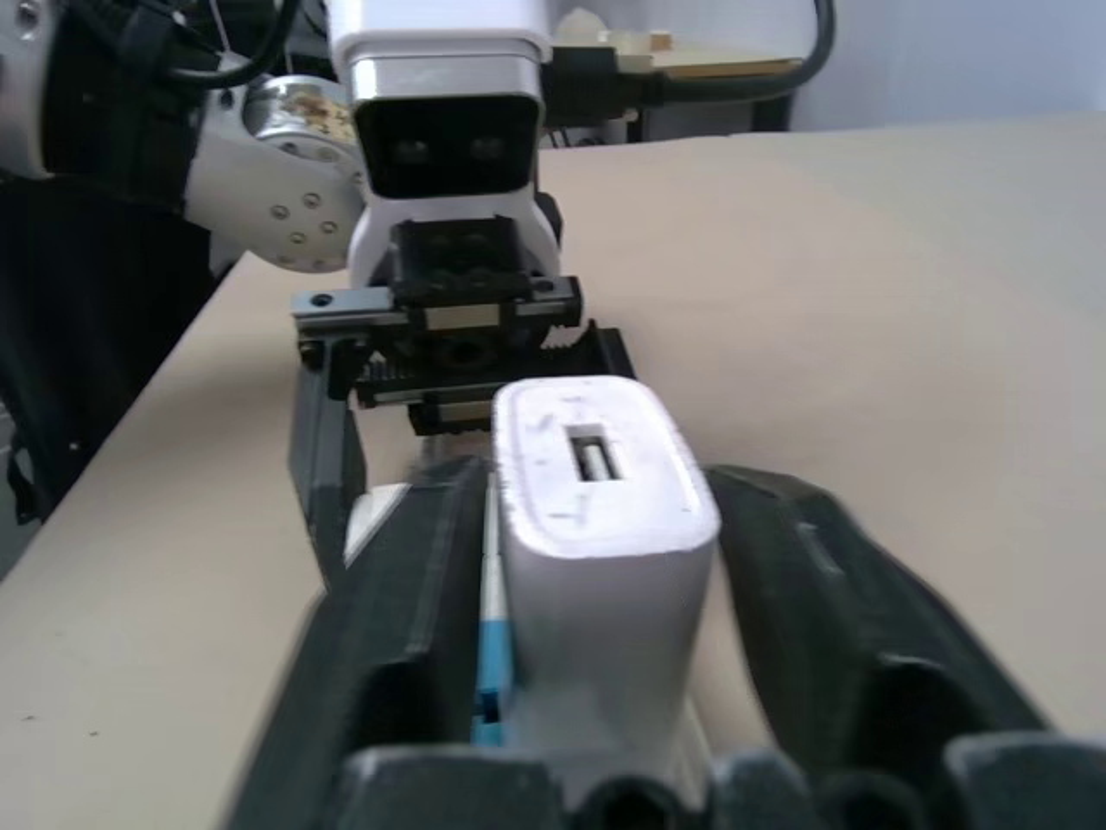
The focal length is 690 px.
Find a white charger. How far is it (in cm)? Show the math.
Pixel: (609, 514)
Edges: (507, 593), (706, 585)
Size in the image = sqrt((706 - 507)^2 + (593 - 585)^2) = 199 px
Actual size ≈ 2.3 cm
Depth = focal length * actual size / size in the image = 690 * 2.3 / 199 = 8.0 cm
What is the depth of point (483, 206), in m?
0.189
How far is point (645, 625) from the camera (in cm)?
8.0
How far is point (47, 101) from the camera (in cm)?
20.1
